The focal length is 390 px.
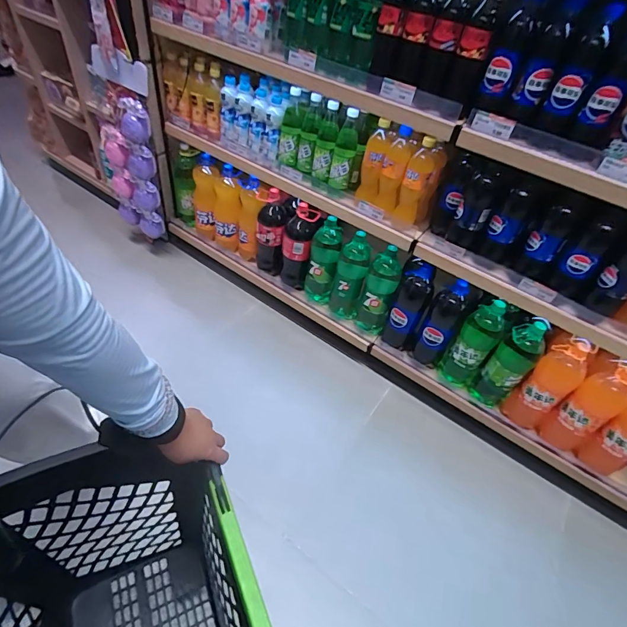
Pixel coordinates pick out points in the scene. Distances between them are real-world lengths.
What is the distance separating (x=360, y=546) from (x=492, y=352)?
0.629m

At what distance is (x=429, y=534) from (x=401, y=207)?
0.887 metres

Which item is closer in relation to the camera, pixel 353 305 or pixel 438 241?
pixel 438 241

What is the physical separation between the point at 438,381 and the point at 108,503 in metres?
0.959

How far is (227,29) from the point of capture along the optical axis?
3.722 ft

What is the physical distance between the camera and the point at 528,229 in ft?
3.135

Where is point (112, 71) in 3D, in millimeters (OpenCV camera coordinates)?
(-676, -813, 1300)

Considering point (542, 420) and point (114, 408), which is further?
point (542, 420)

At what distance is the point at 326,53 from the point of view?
3.338 feet

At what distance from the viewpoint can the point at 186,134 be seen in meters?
1.430

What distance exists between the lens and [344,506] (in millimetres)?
1048

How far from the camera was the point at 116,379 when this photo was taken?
1.230 ft

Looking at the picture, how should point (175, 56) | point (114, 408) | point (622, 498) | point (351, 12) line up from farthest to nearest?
point (175, 56)
point (622, 498)
point (351, 12)
point (114, 408)

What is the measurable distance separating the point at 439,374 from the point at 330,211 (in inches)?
24.49

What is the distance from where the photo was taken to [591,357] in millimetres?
1049

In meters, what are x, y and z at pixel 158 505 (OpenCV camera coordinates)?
(-0.300, 0.371, 0.748)

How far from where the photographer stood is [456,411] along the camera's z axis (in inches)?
49.65

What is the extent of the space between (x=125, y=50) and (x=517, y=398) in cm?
165.2

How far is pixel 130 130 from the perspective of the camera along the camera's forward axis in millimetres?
1371

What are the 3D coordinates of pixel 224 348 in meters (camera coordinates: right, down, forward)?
(-0.327, 0.127, 1.417)

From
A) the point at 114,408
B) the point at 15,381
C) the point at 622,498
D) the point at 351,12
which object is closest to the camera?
the point at 114,408

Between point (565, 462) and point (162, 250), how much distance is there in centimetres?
173.1

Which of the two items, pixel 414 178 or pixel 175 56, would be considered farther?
pixel 175 56
